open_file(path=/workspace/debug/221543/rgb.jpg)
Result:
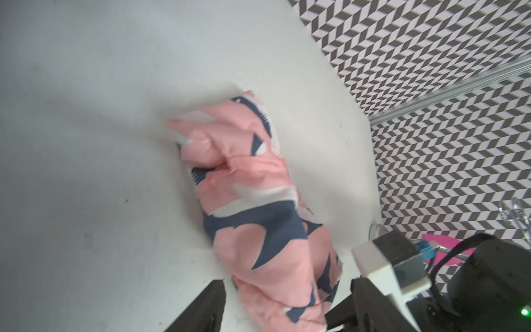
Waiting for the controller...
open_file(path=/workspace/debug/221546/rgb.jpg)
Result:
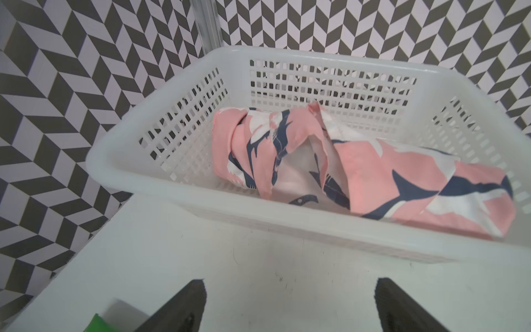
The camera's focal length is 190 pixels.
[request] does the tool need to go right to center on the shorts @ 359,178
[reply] Yep
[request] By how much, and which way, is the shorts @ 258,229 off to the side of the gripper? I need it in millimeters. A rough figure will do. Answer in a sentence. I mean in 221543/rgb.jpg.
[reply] Centering the tool tip on the shorts @ 258,229 calls for a sideways translation of 12 millimetres to the left.
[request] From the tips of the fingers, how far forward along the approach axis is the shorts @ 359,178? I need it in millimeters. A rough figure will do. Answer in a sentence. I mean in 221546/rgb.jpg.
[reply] Measured along the approach axis, the fingertips are short of the shorts @ 359,178 by 69 millimetres.
